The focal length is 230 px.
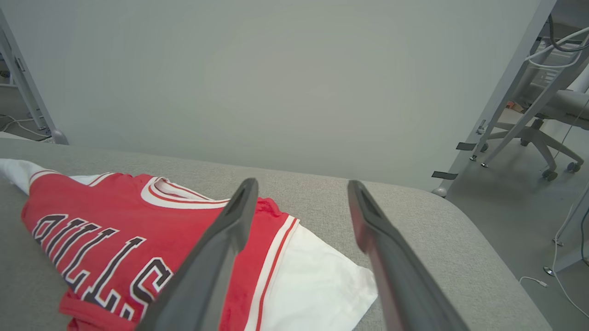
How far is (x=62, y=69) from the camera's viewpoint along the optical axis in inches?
22.15

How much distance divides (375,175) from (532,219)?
3.299ft

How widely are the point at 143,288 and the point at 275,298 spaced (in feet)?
0.370

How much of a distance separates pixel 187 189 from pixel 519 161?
207.0 cm

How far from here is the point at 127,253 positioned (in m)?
0.183

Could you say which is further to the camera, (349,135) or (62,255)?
(349,135)

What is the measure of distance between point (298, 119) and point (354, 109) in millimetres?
137

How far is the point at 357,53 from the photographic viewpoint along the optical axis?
47.1 centimetres

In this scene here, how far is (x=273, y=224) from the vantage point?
0.269 meters

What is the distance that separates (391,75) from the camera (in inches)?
19.18

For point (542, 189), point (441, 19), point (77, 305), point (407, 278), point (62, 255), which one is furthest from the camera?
point (542, 189)

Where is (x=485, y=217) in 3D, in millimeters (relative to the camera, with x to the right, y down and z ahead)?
(884, 244, 1017)

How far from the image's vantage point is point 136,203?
265 millimetres

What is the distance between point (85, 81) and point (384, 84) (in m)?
0.756

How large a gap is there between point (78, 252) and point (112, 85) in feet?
1.848

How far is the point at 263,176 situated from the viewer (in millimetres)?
400

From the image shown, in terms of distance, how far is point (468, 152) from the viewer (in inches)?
22.49

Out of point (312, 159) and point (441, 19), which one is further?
point (312, 159)

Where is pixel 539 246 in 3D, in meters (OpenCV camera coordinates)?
(1.017, 0.339, 0.885)

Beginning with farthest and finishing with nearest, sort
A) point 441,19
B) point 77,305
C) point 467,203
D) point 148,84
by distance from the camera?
point 467,203, point 148,84, point 441,19, point 77,305

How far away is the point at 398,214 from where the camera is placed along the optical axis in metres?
0.350

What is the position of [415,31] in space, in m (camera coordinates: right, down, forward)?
(0.240, -0.264, 0.436)

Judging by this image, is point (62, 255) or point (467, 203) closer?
point (62, 255)
